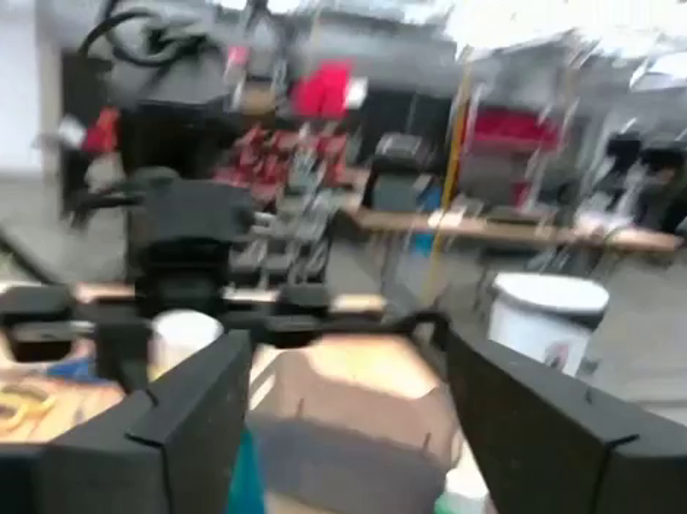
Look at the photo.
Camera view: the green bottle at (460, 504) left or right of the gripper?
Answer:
For the green bottle at (460, 504), it's right.
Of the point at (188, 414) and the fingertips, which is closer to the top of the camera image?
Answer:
The fingertips are closer to the top edge than the point at (188, 414).
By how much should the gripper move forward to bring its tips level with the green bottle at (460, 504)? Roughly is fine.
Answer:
The green bottle at (460, 504): 14 centimetres.
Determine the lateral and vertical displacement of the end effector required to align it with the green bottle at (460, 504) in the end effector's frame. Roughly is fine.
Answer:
Move the gripper 9 centimetres right and 20 centimetres down.
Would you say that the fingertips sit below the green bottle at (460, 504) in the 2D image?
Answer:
No.
